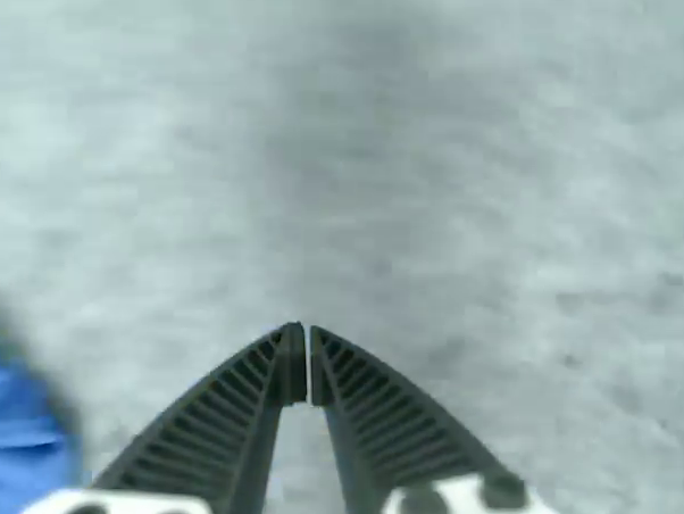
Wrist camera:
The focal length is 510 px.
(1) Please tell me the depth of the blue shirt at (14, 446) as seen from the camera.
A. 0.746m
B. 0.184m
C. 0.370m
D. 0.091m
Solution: B
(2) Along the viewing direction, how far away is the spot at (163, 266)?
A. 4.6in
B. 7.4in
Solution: B
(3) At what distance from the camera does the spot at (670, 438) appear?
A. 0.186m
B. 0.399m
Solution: A
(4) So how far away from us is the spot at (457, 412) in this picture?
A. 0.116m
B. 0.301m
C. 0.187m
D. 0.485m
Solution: C
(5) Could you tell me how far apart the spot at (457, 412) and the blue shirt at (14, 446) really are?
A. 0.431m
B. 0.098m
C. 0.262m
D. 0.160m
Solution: D
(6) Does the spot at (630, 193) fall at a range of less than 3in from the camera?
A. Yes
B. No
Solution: B
